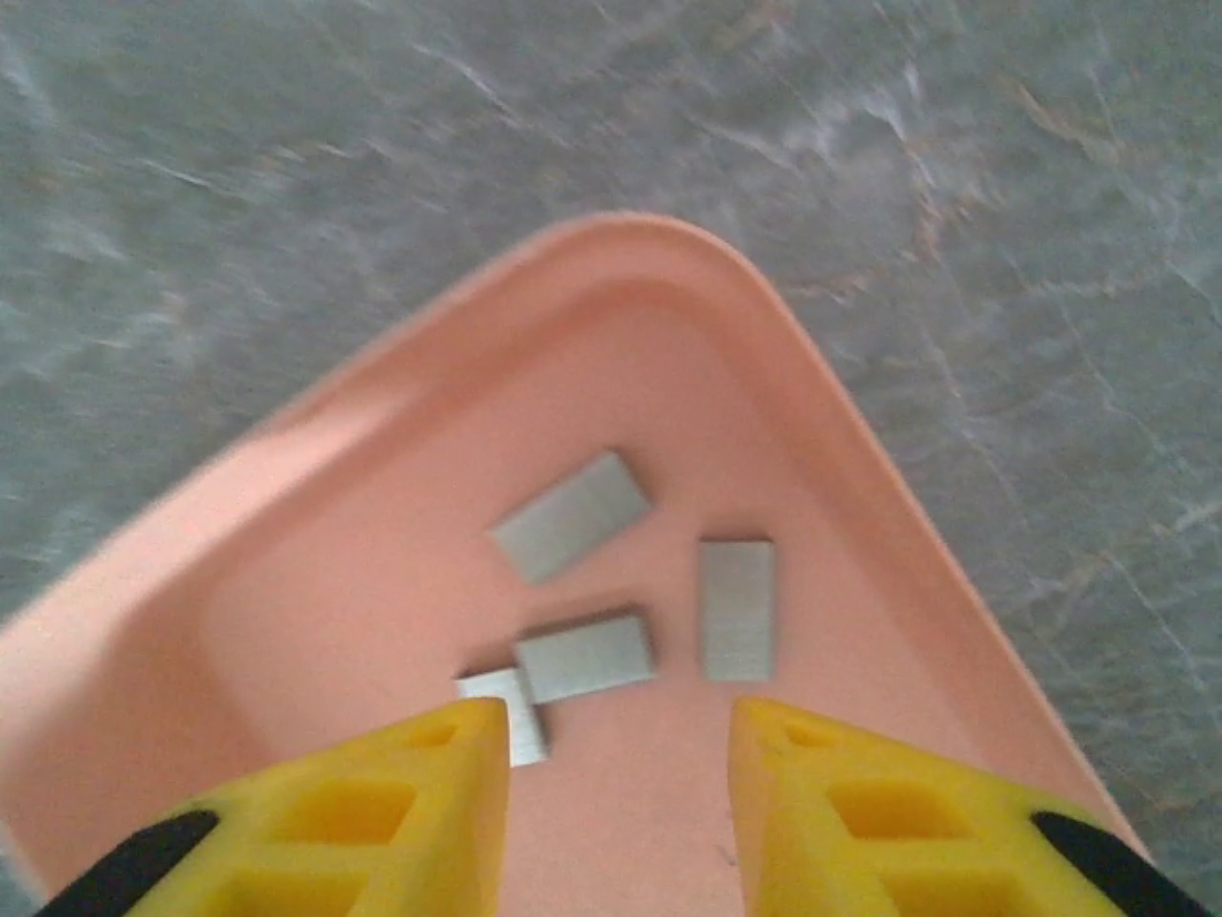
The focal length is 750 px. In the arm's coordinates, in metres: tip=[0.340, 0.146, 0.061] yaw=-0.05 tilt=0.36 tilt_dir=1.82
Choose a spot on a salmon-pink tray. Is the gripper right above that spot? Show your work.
Salmon-pink tray: at (287, 574)
Going straight down, the gripper lands at: (645, 626)
Offset right in the picture: about -0.067 m
Offset up in the picture: about 0.007 m
Picture right, in the arm's axes = (cos(yaw), sin(yaw)) = (cos(-0.05), sin(-0.05)) = (0.999, -0.050)
Picture up, in the arm's axes = (-sin(yaw), cos(yaw)) = (0.050, 0.999)
Move = offset right * picture right + offset up * picture up = -0.067 * (0.999, -0.050) + 0.007 * (0.050, 0.999) = (-0.067, 0.010) m
New position = tip + move = (0.340, 0.146) + (-0.067, 0.010) = (0.273, 0.156) m
Length of the move = sqrt((-0.067)^2 + 0.010^2) = 0.068 m
Lined up (within 0.02 m)? 0.068 >= 0.02, so no
